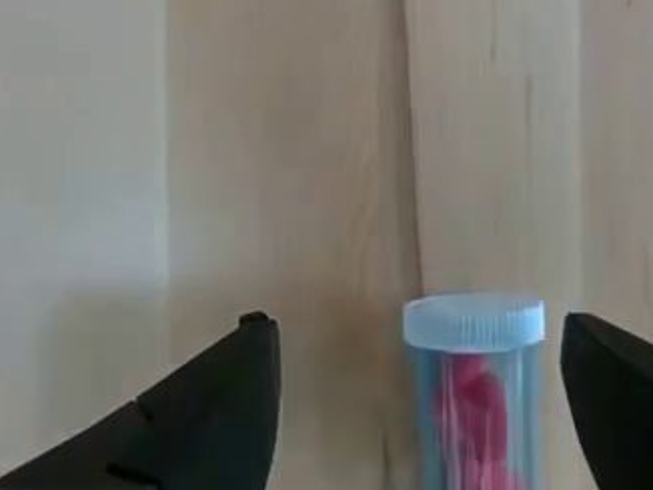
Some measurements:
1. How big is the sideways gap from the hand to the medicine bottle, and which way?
right 0.8 cm
